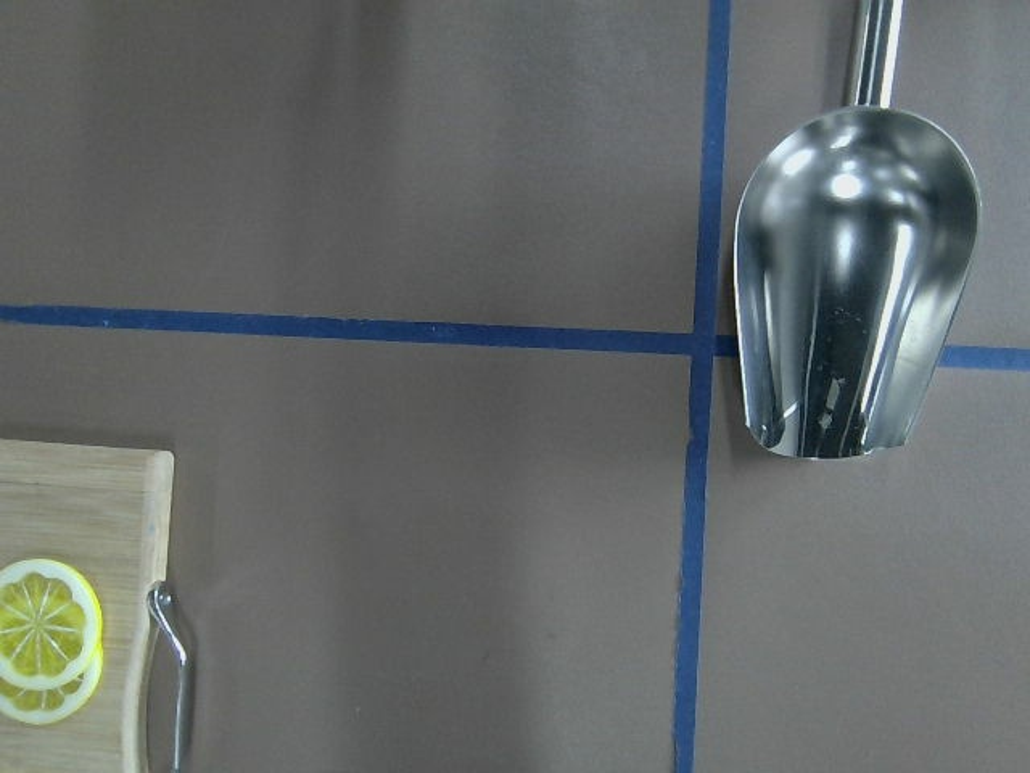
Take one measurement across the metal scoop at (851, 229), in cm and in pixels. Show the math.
Actual size ≈ 9.7 cm
Endpoints: (734, 229), (977, 229)
Apparent size = 977 − 734 = 243 px
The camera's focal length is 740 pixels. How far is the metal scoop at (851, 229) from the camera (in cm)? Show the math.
Depth = focal length × actual size ÷ apparent size = 740 × 9.7 ÷ 243 = 29.5 cm
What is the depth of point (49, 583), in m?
0.340
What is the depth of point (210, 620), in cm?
35.8
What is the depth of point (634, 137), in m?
0.350
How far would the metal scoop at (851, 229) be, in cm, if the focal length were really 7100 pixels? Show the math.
Depth = focal length × actual size ÷ apparent size = 7100 × 9.7 ÷ 243 = 283.4 cm
